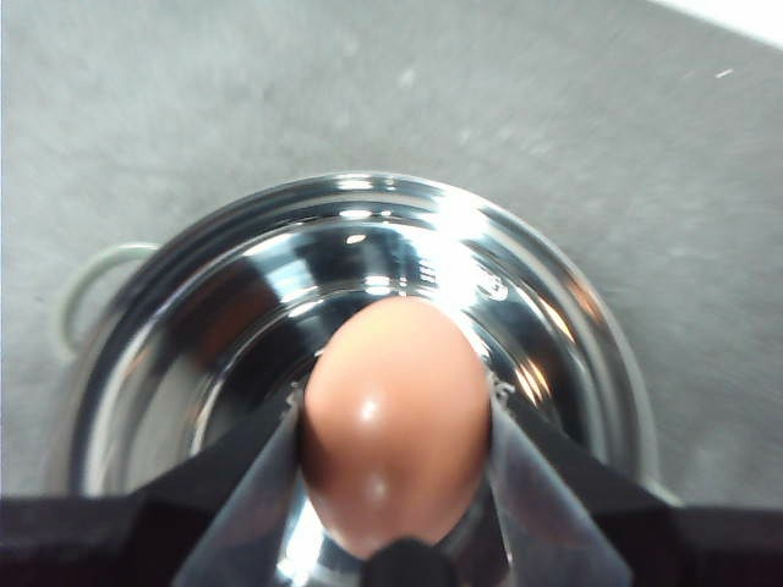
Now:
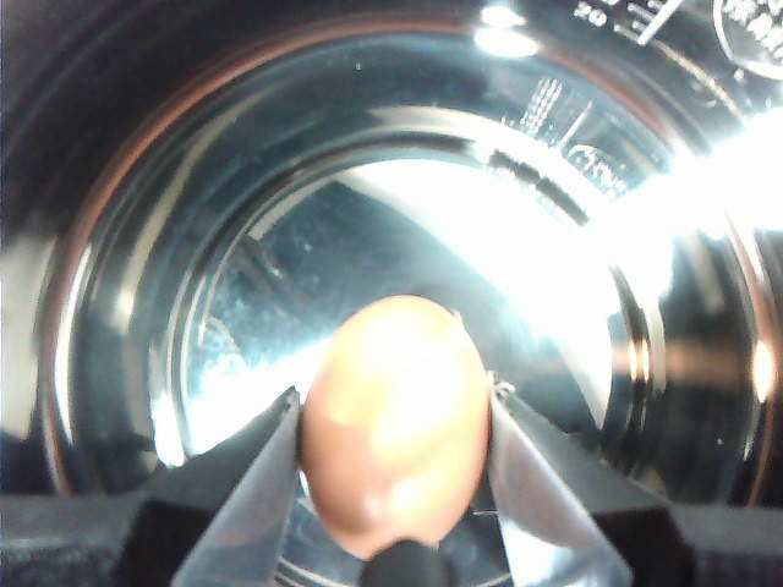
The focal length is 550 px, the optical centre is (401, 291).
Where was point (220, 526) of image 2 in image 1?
on the gripper
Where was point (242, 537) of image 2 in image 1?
on the gripper
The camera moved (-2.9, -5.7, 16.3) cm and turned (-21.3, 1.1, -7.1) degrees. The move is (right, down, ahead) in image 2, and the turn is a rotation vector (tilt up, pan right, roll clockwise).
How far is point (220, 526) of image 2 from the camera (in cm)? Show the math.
Match in image 1: it moves with the camera, so can't triangulate
Depth ≈ 8.5 cm
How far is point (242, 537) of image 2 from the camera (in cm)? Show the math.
Match in image 1: it moves with the camera, so can't triangulate
Depth ≈ 9.6 cm
